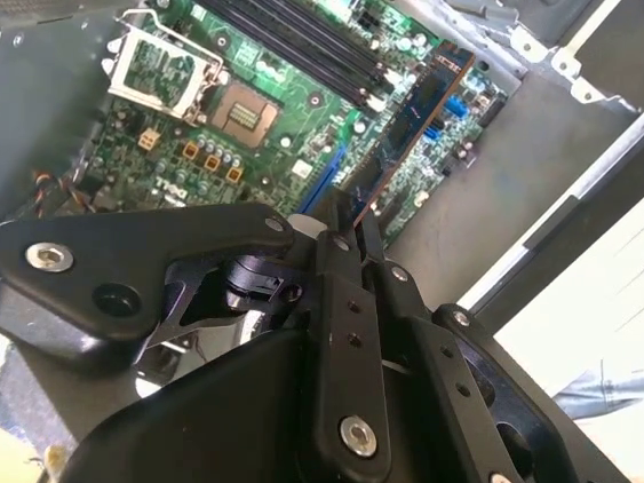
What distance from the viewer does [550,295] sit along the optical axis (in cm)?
22.4

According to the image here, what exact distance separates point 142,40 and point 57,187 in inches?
4.58

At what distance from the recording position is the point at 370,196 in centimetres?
14.3

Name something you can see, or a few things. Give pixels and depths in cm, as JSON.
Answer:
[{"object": "ram", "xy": [420, 123], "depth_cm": 13.5}]

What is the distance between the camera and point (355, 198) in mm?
147

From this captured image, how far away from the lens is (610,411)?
31.95 inches

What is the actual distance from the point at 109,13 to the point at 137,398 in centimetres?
27.2

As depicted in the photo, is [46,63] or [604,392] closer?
[46,63]

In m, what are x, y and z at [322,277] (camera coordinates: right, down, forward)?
(0.000, 0.008, 0.100)

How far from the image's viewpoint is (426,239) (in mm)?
346

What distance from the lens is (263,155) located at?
350 mm

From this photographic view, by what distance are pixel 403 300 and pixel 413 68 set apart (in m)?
0.25

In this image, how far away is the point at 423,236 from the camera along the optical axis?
352 millimetres

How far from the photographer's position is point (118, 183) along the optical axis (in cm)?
36.1

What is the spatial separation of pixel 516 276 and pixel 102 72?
28.9 cm

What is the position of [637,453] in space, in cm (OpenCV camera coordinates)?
(59.2, 39.8, 84.0)

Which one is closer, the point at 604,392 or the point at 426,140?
the point at 426,140

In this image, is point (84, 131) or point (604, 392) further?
point (604, 392)
